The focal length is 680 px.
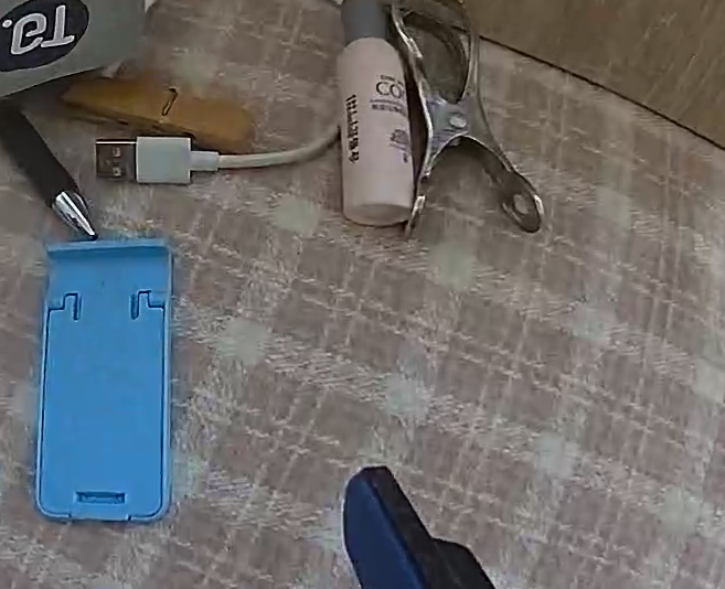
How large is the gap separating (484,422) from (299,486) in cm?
5.3

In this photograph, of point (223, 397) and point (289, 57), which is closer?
point (223, 397)

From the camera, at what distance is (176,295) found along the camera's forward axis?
0.182m

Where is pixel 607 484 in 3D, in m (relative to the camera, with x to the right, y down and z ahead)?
(0.073, 0.053, 0.182)

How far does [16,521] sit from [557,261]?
171mm

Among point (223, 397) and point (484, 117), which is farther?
point (484, 117)

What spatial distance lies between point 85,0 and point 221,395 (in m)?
0.137

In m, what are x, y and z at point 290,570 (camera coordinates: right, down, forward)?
(-0.016, 0.071, 0.164)

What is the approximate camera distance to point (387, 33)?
0.681ft

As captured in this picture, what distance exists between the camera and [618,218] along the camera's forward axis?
0.207 metres

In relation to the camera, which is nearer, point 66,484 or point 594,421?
point 66,484

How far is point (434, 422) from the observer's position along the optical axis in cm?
18.1

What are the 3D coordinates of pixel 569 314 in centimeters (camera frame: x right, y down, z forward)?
(6.2, 0.6, 19.5)

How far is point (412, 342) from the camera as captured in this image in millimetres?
186

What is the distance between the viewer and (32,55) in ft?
0.620

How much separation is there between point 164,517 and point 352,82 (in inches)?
5.41

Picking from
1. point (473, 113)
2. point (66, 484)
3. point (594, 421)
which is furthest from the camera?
point (473, 113)

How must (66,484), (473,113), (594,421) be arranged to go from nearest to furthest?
(66,484) < (594,421) < (473,113)

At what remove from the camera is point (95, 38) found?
190mm

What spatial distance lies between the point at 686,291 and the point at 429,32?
0.390 feet

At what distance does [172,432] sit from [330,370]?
0.148 ft

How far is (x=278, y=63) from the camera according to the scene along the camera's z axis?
209mm

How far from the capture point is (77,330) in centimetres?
17.4
